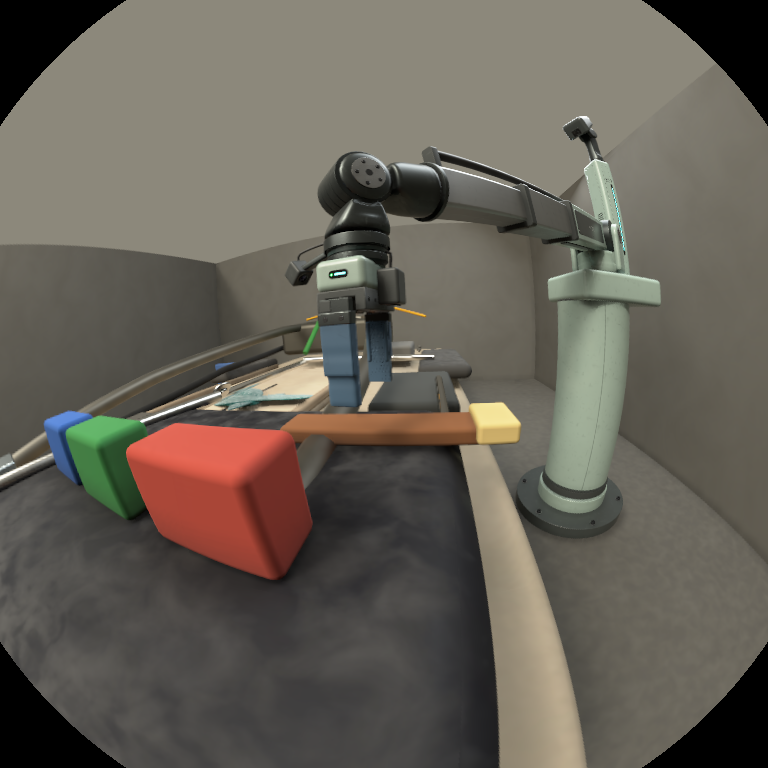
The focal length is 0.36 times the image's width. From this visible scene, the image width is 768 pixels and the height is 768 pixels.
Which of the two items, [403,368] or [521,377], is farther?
[521,377]

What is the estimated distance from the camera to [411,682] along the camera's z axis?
0.069m

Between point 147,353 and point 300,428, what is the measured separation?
123.65 inches

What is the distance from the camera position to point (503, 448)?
1.451 metres

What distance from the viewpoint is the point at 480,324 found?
9.766 feet

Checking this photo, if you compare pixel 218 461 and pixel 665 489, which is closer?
pixel 218 461

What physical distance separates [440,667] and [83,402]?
3.022 metres

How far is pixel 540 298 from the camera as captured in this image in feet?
8.614

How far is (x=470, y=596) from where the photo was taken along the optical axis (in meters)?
0.126

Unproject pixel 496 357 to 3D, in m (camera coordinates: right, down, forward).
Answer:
(1.298, -0.306, 3.031)

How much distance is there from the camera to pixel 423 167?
0.256 metres

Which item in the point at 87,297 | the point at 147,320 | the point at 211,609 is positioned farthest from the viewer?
the point at 147,320

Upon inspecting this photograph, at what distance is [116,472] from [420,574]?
24.6cm

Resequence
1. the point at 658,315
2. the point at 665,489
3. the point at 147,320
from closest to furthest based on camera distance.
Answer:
the point at 665,489 → the point at 658,315 → the point at 147,320

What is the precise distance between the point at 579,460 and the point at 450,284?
2.569 metres

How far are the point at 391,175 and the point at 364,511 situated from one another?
1.082 ft

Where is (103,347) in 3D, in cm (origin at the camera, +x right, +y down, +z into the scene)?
(-265.2, -34.5, 166.3)

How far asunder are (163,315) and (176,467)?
11.358 ft

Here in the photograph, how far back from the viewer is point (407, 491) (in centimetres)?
22.2

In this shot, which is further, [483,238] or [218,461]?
[483,238]

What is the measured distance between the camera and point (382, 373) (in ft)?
1.123

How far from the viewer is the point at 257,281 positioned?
10.650 feet

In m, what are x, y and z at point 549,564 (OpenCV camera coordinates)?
(0.515, 0.561, 0.632)
